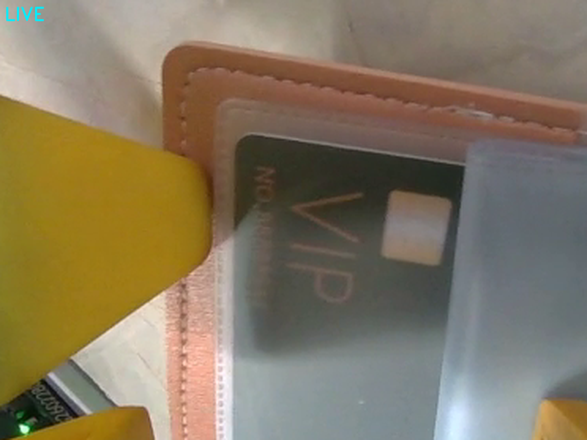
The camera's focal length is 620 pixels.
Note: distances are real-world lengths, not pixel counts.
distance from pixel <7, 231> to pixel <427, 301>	5.7 cm
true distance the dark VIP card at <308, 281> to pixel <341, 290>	0.5 cm
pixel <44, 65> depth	18.9 cm
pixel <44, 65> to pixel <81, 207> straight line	13.2 cm
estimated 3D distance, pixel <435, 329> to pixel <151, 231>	4.4 cm
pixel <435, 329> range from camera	9.3 cm
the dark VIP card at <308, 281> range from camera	9.9 cm
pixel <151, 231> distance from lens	8.4 cm
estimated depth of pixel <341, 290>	9.7 cm
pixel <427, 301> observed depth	9.2 cm
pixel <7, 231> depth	6.7 cm
